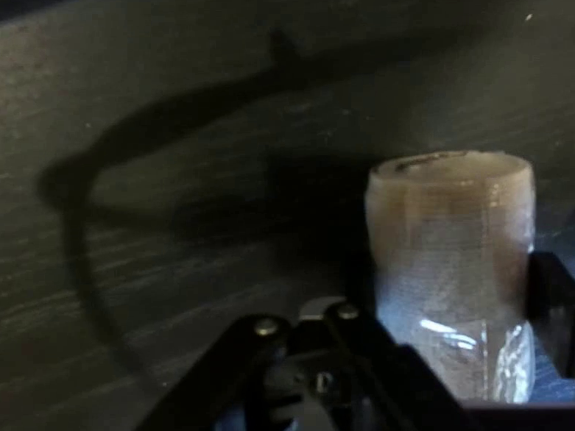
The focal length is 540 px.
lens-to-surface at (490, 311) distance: 147 millimetres
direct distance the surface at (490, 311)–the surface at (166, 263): 97 millimetres
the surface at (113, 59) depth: 155 millimetres
